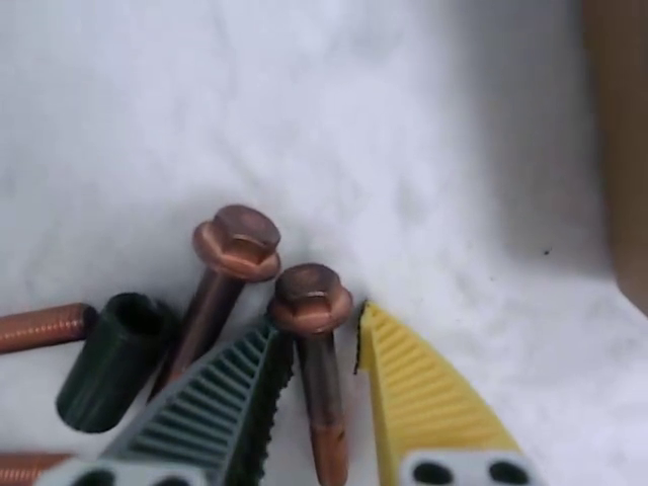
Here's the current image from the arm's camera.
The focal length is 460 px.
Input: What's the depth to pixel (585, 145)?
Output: Roughly 103 millimeters
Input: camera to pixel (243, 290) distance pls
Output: Roughly 115 millimeters
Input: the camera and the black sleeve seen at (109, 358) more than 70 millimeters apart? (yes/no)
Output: Yes
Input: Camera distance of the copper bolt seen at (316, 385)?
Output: Roughly 114 millimeters
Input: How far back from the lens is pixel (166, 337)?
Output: Roughly 110 millimeters
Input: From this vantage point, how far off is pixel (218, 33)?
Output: Roughly 97 millimeters
